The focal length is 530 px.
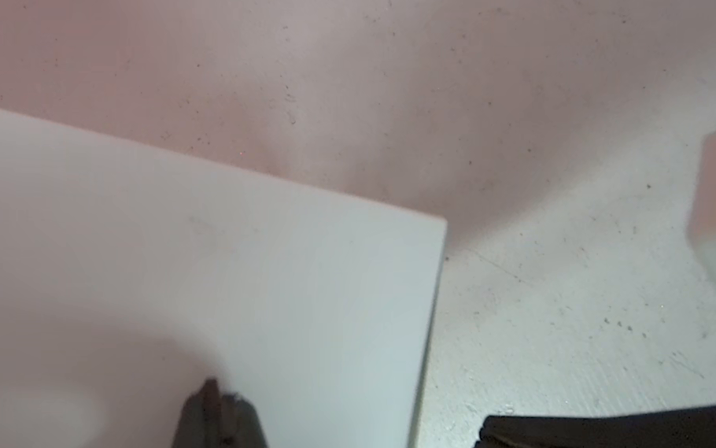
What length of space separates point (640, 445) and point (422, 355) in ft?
0.24

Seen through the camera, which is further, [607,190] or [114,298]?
[607,190]

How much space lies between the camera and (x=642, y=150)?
0.950 feet

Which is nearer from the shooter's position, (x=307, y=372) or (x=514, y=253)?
(x=307, y=372)

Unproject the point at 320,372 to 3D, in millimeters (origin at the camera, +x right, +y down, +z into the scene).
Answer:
(-8, 25, 105)

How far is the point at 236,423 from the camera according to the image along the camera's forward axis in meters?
0.09

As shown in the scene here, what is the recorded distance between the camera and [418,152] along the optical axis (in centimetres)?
26.1

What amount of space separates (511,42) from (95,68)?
0.655ft

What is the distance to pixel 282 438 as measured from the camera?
0.10m

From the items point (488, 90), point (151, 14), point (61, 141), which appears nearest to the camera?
point (61, 141)

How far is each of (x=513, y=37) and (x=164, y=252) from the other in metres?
0.23

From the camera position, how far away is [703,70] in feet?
0.98

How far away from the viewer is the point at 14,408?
0.09 m

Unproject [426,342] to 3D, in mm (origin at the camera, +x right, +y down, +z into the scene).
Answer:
(11, 20, 113)

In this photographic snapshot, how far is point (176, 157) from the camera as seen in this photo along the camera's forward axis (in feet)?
0.31

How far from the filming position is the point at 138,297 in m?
0.09

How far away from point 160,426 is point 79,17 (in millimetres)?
190

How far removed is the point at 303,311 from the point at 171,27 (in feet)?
0.56

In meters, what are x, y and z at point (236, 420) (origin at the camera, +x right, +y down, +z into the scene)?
(-0.020, 0.030, 0.089)

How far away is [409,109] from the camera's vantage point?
260mm

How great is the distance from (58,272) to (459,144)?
8.17 inches

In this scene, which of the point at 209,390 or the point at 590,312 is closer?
the point at 209,390

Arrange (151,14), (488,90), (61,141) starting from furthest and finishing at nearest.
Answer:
(488,90), (151,14), (61,141)
